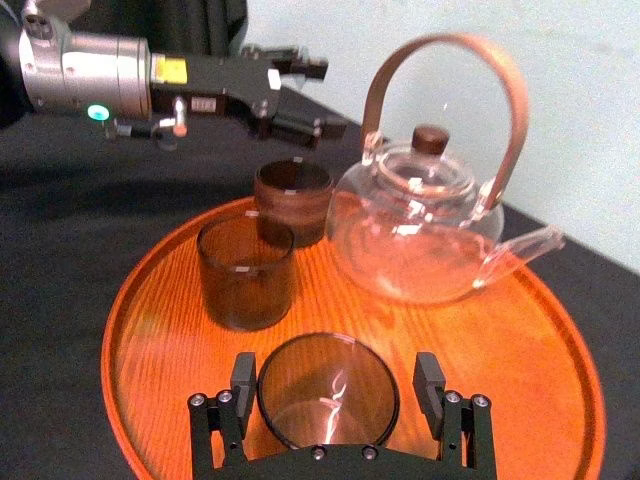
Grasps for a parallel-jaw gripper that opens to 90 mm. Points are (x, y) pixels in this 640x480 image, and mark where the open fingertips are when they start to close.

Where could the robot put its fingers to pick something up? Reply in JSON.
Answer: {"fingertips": [[185, 274], [307, 269]]}

